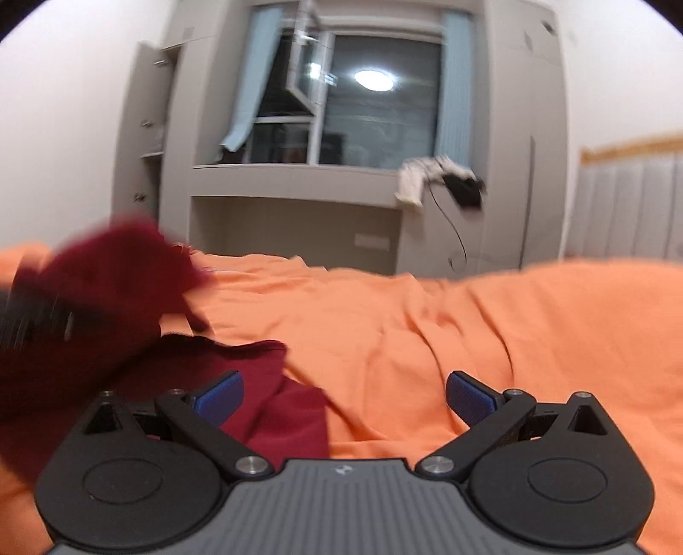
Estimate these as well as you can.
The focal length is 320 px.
Comparing how far the spot at (412, 436) and the spot at (544, 229) are from the camera, the nearer is the spot at (412, 436).
The Euclidean distance from the spot at (161, 140) to the spot at (386, 205) measures 1.71 meters.
From the lens, the spot at (161, 140) is about 1.81 meters away.
From the lens, the spot at (204, 215) is about 1.92 meters away.
In the real scene, the spot at (412, 436) and the spot at (544, 229) are separated by 1.74 meters, point to point.
The estimated depth of the spot at (487, 143) from the camera is 1.50 meters.
Measured from the camera, the spot at (386, 205) is 1.64 meters away.
